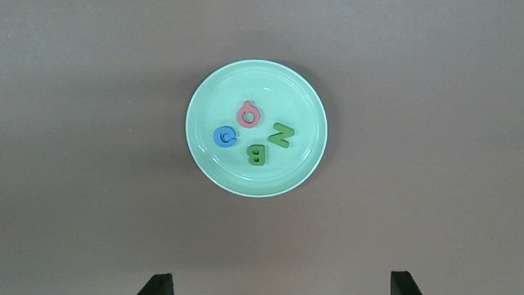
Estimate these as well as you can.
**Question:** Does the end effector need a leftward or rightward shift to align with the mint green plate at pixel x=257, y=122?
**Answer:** Left.

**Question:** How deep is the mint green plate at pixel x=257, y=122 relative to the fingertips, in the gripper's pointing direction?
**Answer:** About 0.377 m.

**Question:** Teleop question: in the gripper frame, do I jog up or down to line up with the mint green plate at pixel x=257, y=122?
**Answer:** Up.

